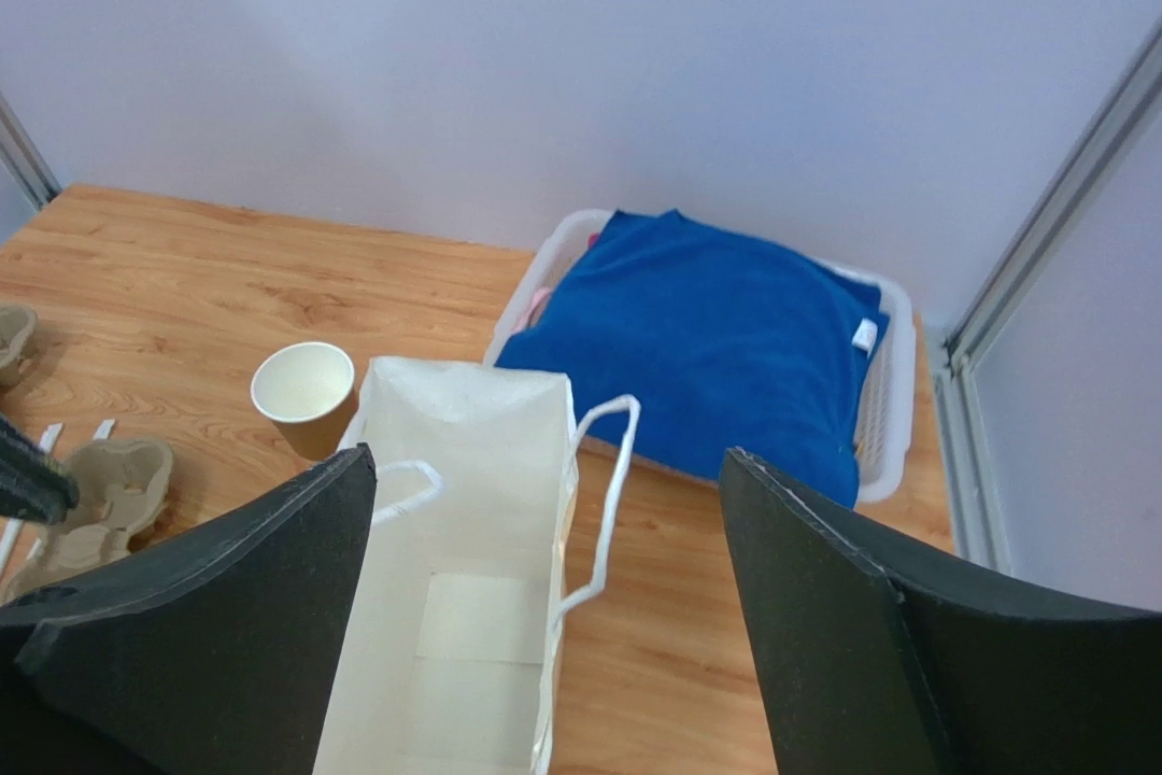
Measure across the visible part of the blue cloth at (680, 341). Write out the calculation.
True span ≈ 27.8 cm
Endpoints: (550, 299), (859, 401)
Apparent span = sqrt((859 - 550)^2 + (401 - 299)^2) = 325 px
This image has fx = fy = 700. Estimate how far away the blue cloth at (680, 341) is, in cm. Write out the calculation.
Distance = focal length * true span / apparent span = 700 * 27.8 / 325 = 59.9 cm
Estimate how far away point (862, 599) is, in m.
0.08
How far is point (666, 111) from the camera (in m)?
0.67
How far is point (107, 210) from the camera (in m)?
0.90
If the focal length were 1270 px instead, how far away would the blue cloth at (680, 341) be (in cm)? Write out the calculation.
Distance = focal length * true span / apparent span = 1270 * 27.8 / 325 = 108.6 cm
